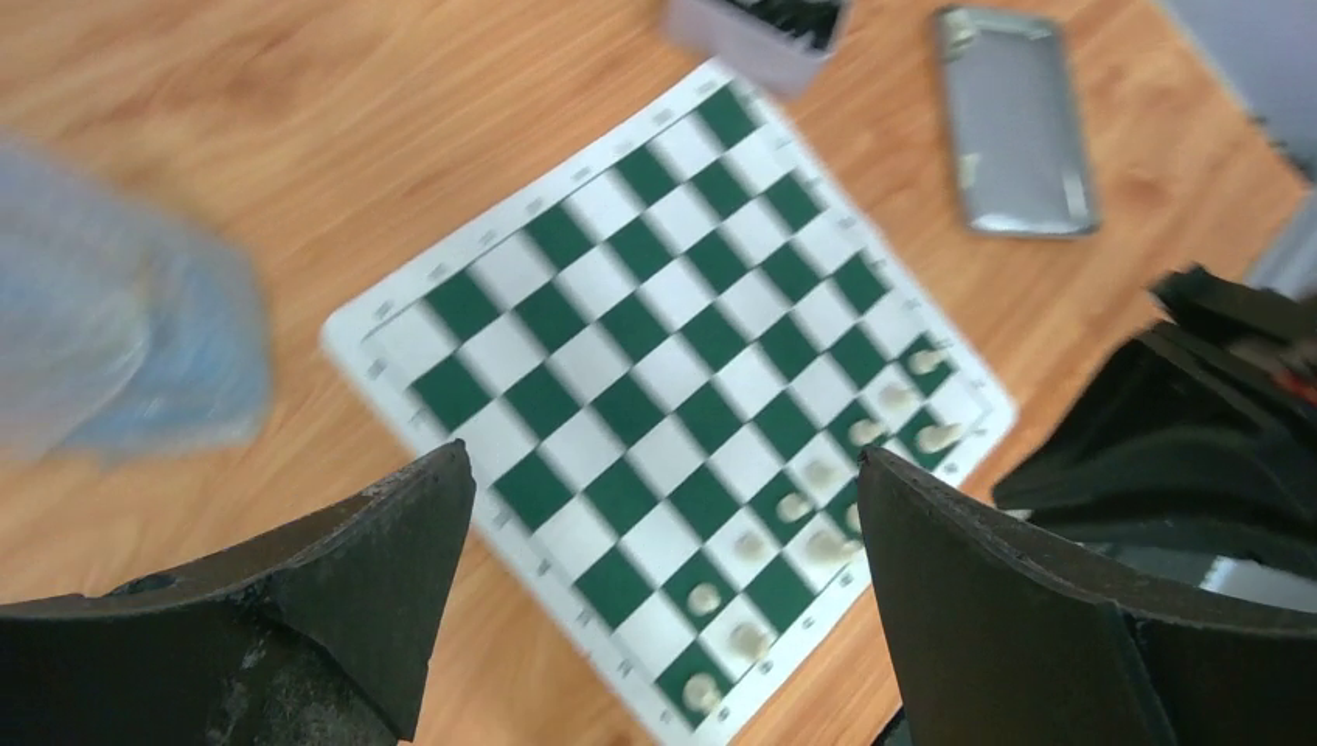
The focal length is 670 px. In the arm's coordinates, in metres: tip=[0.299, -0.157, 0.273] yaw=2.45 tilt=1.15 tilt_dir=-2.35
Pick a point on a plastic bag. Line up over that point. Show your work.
Plastic bag: pixel (134, 358)
Where the gripper would land: (570, 516)
Offset right in the image ≈ -0.185 m
Offset up in the image ≈ 0.052 m
Image right, in the arm's axes = (cos(yaw), sin(yaw)) = (cos(2.45), sin(2.45)) = (-0.770, 0.638)
Image up, in the arm's axes = (-sin(yaw), cos(yaw)) = (-0.638, -0.770)
Move = offset right * image right + offset up * image up = -0.185 * (-0.770, 0.638) + 0.052 * (-0.638, -0.770) = (0.109, -0.158) m
Target = tip + move = (0.299, -0.157) + (0.109, -0.158) = (0.408, -0.315) m
Distance to move = sqrt(0.109^2 + (-0.158)^2) = 0.192 m
Lined up already (within 0.02 m)? 0.192 >= 0.02, so no
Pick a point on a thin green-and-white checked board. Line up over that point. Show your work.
Thin green-and-white checked board: pixel (656, 333)
Where the gripper would land: (570, 516)
Offset right in the image ≈ 0.049 m
Offset up in the image ≈ 0.115 m
Image right, in the arm's axes = (cos(yaw), sin(yaw)) = (cos(2.45), sin(2.45)) = (-0.770, 0.638)
Image up, in the arm's axes = (-sin(yaw), cos(yaw)) = (-0.638, -0.770)
Move = offset right * image right + offset up * image up = 0.049 * (-0.770, 0.638) + 0.115 * (-0.638, -0.770) = (-0.111, -0.057) m
Target = tip + move = (0.299, -0.157) + (-0.111, -0.057) = (0.188, -0.214) m
Distance to move = sqrt((-0.111)^2 + (-0.057)^2) = 0.125 m
Lined up already (within 0.02 m)? 0.125 >= 0.02, so no
